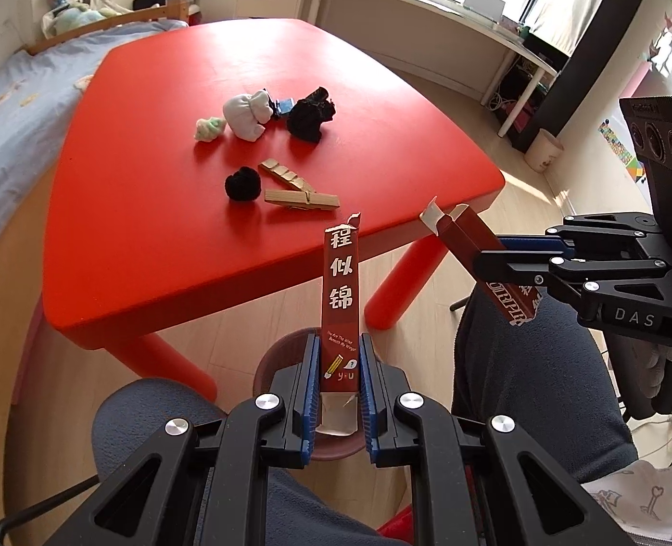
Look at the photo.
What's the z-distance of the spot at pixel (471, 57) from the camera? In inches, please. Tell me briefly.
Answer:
Roughly 58.2 inches from the viewpoint.
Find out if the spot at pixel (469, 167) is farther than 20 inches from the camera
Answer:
no
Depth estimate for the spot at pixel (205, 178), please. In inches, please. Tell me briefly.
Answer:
Maybe 8.9 inches.
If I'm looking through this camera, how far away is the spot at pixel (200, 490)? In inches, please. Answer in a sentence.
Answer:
The camera is 2.2 inches from the spot at pixel (200, 490).
